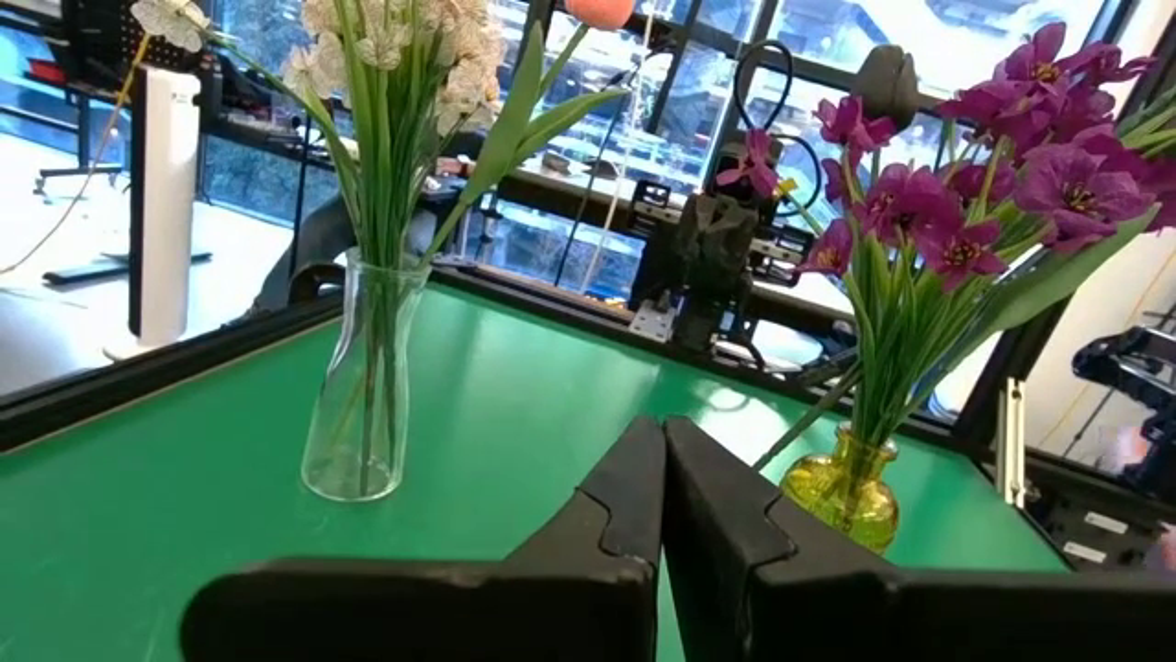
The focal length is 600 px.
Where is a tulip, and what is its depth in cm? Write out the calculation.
Position in the image: (884, 81)
Opposite edges: (859, 72), (917, 96)
Span in the image = sqrt((917 - 859)^2 + (96 - 72)^2) = 63 px
Physical span ≈ 3.3 cm
Distance from the camera = focal length * physical span / span in the image = 600 * 3.3 / 63 = 31.4 cm
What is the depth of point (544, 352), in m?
0.666
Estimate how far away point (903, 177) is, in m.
0.254
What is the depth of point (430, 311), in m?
0.685
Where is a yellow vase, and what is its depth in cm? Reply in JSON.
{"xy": [859, 512], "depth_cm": 30.2}
